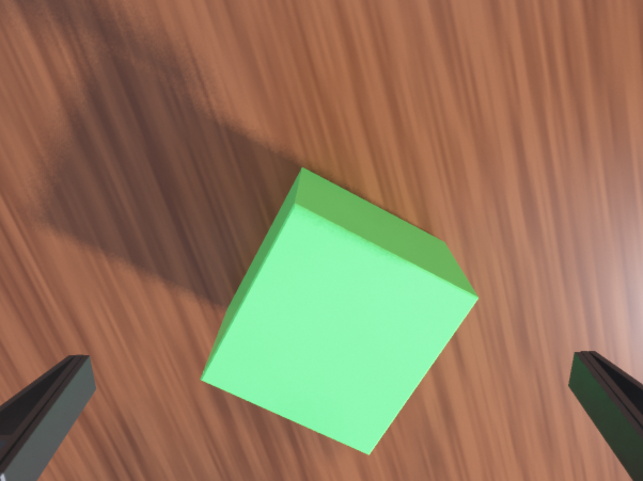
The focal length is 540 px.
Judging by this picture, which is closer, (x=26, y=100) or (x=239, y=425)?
(x=26, y=100)

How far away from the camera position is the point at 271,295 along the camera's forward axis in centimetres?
14.3

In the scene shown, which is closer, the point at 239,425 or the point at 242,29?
the point at 242,29

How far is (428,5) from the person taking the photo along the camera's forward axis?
0.16 m

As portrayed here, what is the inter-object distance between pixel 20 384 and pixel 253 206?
115 millimetres

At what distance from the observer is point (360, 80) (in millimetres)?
169

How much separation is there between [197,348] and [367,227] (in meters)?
0.09

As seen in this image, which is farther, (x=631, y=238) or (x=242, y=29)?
(x=631, y=238)

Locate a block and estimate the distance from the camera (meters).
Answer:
(339, 315), 0.145 meters

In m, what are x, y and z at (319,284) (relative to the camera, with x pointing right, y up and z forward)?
(0.000, -0.011, 0.142)

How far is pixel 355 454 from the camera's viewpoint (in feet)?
0.71

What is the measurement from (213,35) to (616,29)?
12.1 centimetres

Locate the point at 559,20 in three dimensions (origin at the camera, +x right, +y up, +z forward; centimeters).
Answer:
(7.1, 6.5, 16.2)

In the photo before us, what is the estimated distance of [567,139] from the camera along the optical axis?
0.17 m

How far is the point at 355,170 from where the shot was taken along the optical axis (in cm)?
17.8

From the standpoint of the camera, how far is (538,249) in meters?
0.19

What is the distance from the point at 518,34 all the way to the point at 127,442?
0.665 ft

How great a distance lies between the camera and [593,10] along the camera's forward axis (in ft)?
0.53
